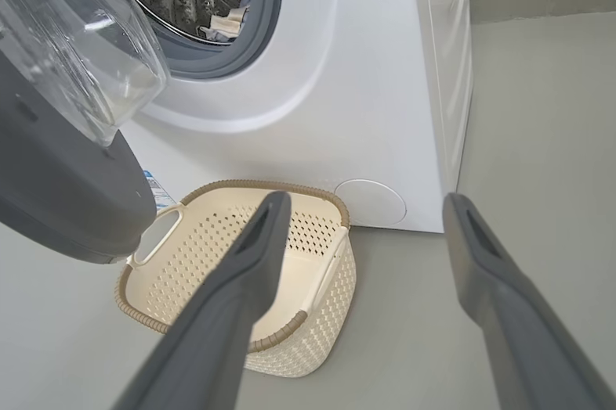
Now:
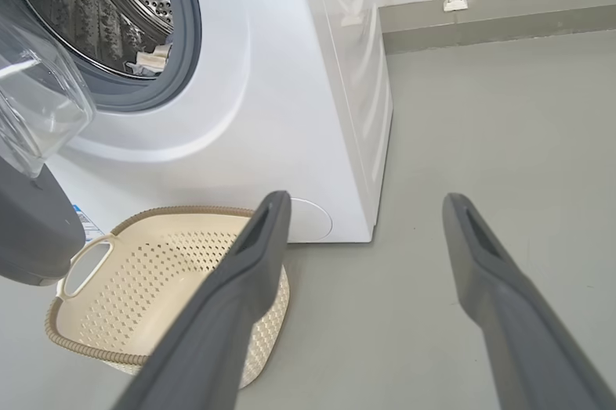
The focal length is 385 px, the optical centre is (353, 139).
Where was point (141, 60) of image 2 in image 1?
[215, 24]
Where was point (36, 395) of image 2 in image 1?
[107, 354]
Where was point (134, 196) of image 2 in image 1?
[204, 166]
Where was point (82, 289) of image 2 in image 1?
[152, 257]
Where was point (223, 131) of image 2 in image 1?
[299, 103]
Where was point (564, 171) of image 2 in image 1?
out of view
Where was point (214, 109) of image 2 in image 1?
[290, 80]
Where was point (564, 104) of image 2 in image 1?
out of view
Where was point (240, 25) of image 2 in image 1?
out of view
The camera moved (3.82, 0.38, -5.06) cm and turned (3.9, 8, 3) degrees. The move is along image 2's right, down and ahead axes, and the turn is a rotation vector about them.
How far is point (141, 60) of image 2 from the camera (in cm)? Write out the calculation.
In image 1: (215, 24)
Lens distortion: small
Without the rotation = (215, 24) rotated by (-3.9, -8, -3) degrees = (148, 55)
Shift in x = 148 - 141 = 7 px, too small to triangulate
Estimated depth ≈ 56.7 cm
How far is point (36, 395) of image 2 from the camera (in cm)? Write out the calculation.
In image 1: (107, 354)
Lens distortion: too large to triangulate
Estimated depth ≈ 51.8 cm
